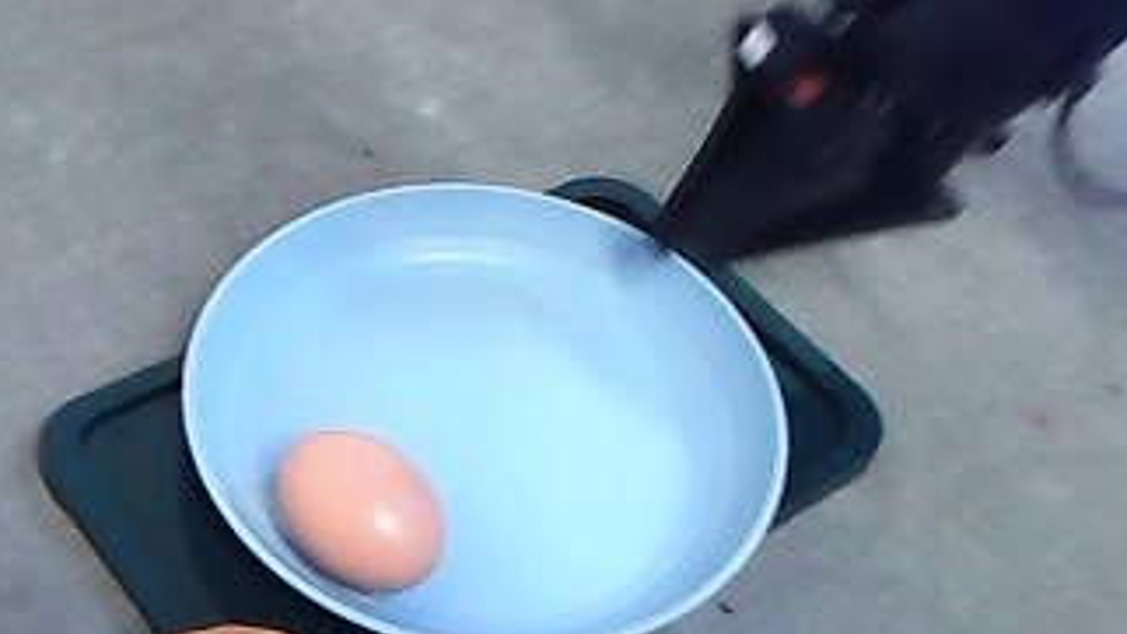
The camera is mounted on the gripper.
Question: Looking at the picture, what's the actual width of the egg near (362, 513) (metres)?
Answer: 0.051 metres

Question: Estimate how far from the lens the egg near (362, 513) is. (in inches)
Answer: 19.3 inches

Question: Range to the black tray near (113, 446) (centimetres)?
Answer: 54.6 centimetres

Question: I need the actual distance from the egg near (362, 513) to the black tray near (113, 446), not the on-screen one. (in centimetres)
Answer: 10.4 centimetres

